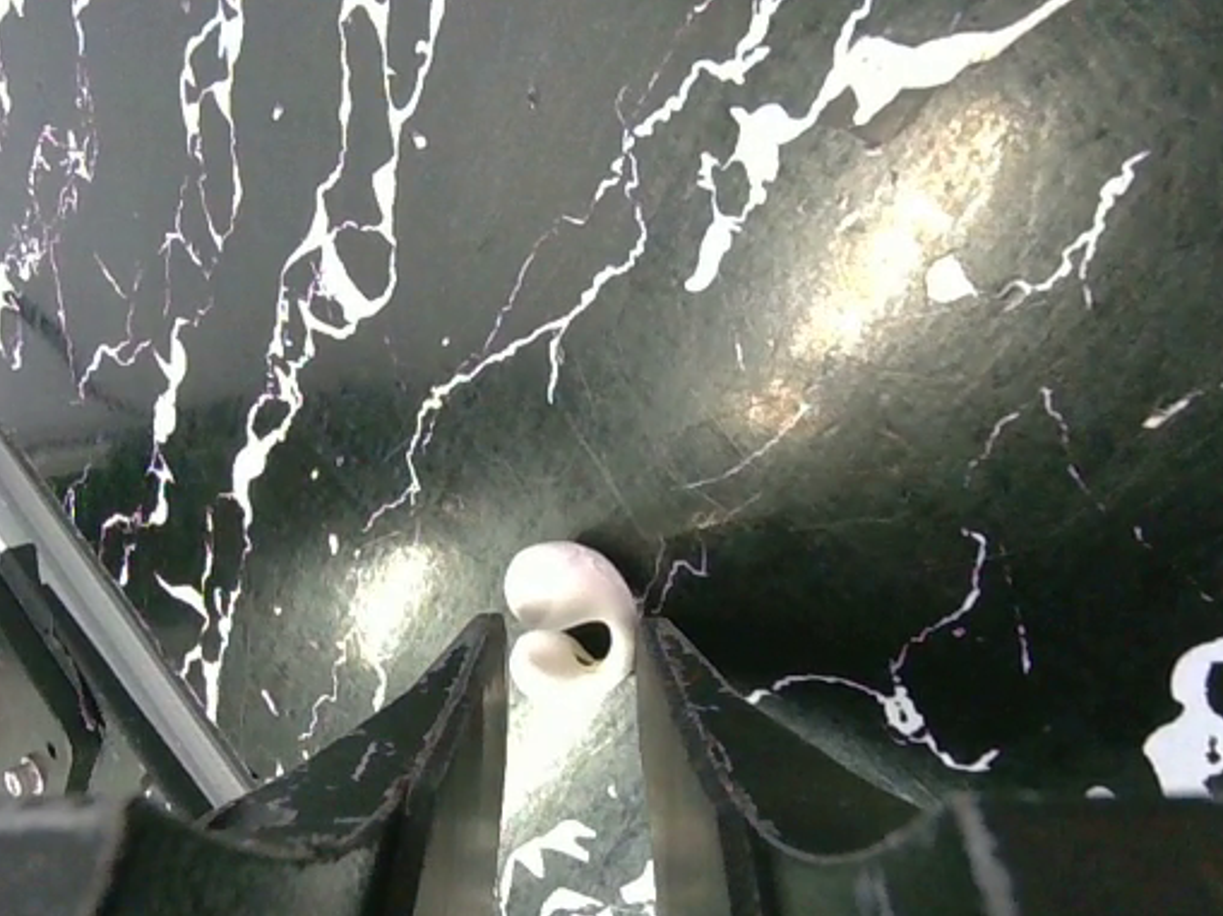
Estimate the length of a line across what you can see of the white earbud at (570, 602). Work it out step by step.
Physical span ≈ 2.4 cm
Edge pixels: (570, 544), (570, 693)
Apparent span = 693 − 544 = 149 px
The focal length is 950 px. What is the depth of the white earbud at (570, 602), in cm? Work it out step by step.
Depth = focal length × physical span ÷ apparent span = 950 × 2.4 ÷ 149 = 15.3 cm
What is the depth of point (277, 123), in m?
0.181
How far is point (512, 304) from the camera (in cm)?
15.5
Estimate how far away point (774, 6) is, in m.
0.119
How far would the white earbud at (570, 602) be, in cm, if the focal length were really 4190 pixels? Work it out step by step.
Depth = focal length × physical span ÷ apparent span = 4190 × 2.4 ÷ 149 = 67.5 cm
